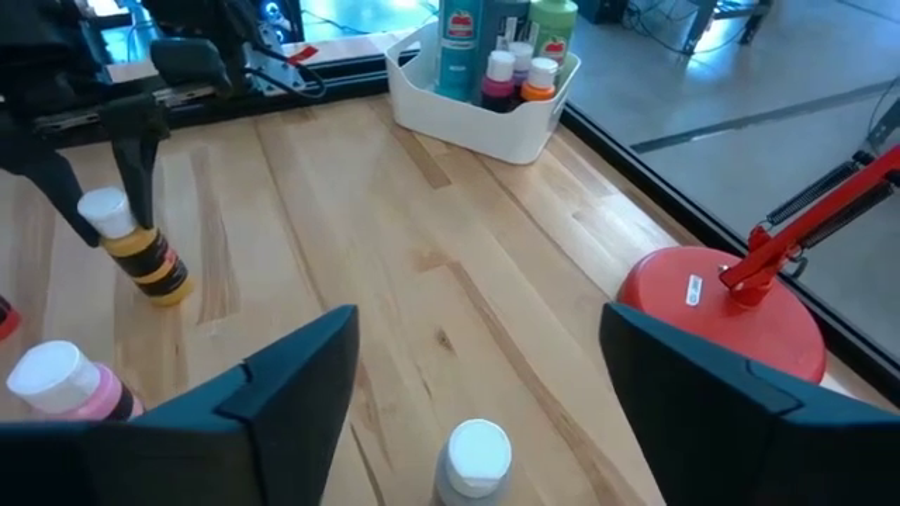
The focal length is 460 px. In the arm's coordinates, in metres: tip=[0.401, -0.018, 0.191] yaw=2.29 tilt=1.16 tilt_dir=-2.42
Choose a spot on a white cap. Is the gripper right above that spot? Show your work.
White cap: at (54, 377)
Going straight down, the gripper lands at: (470, 481)
Error right in the picture ≈ -0.182 m
Error up in the picture ≈ 0.036 m
Picture right, in the arm's axes = (cos(yaw), sin(yaw)) = (cos(2.29), sin(2.29)) = (-0.659, 0.752)
Picture up, in the arm's axes = (-sin(yaw), cos(yaw)) = (-0.752, -0.659)
Move = error right × picture right + error up × picture up = -0.182 × (-0.659, 0.752) + 0.036 × (-0.752, -0.659) = (0.093, -0.161) m
New position = tip + move = (0.401, -0.018) + (0.093, -0.161) = (0.494, -0.179) m
Distance to move = √(0.093² + (-0.161)²) = 0.186 m
Lined up (within 0.02 m)? 0.186 ≥ 0.02, so no
